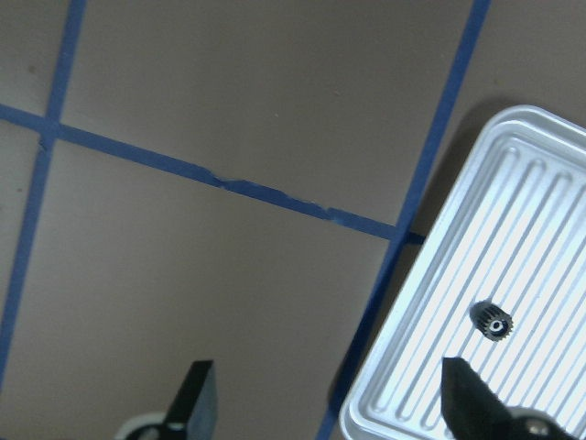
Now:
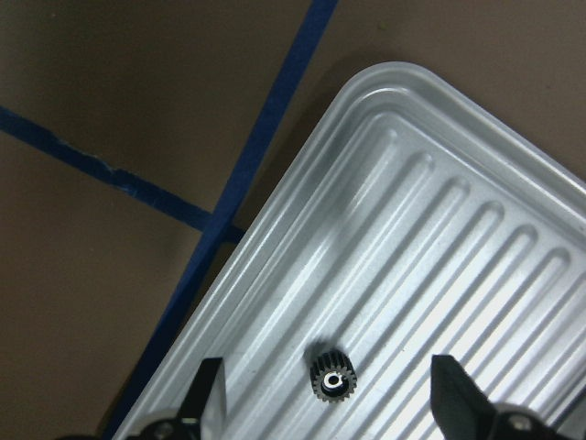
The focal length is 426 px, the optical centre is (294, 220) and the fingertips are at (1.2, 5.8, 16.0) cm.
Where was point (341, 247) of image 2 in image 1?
[488, 233]
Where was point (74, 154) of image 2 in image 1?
[299, 203]
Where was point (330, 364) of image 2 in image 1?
[494, 314]
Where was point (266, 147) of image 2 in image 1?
[428, 175]
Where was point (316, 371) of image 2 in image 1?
[484, 320]
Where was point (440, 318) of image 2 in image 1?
[562, 272]
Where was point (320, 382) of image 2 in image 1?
[488, 328]
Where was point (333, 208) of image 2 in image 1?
[481, 207]
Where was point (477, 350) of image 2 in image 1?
out of view
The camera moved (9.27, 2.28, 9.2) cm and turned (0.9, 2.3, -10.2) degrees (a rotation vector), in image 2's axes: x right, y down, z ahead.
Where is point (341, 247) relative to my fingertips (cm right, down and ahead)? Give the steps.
Match in image 1: (488, 233)
Lens distortion: small
With the camera's turn undone = (488, 233) rotated by (-0.9, -2.3, 10.2) degrees = (462, 272)
Disparity in x = 462 - 341 = 121 px
Pixels from centre = 462 - 294 = 168 px
Depth = (focal length * move right - pixels from centre * move ahead) / disparity = (426 * 9.27 - 168 * 9.2) / 121 = (3949.02 - 1545.6) / 121 = 2403.42 / 121 = 19.9 cm
Right of the camera = (x - centre x) * depth / focal length = (341 - 294) * 19.9 / 426 = 2.2 cm
Down from the camera = (y - centre y) * depth / focal length = (247 - 220) * 19.9 / 426 = 1.3 cm
From the fingertips = (right, down, depth) - fingertips = (2.2, 1.3, 19.9) - (1.2, 5.8, 16.0) = (1.0, -4.5, 3.9) cm
Between the fingers? no
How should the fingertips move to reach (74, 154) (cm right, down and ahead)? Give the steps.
Match in image 1: (299, 203)
Lens distortion: small
With the camera's turn undone = (299, 203) rotated by (-0.9, -2.3, 10.2) degrees = (284, 209)
Disparity in x = 284 - 74 = 210 px
Pixels from centre = 284 - 294 = -10 px
Depth = (focal length * move right - pixels from centre * move ahead) / disparity = (426 * 9.27 - (-10) * 9.2) / 210 = (3949.02 - (-92)) / 210 = 4041.02 / 210 = 19.2 cm
Right of the camera = (x - centre x) * depth / focal length = (74 - 294) * 19.2 / 426 = -9.9 cm
Down from the camera = (y - centre y) * depth / focal length = (154 - 220) * 19.2 / 426 = -3.0 cm
From the fingertips = (right, down, depth) - fingertips = (-9.9, -3.0, 19.2) - (1.2, 5.8, 16.0) = (-11.1, -8.8, 3.2) cm
Between the fingers? no
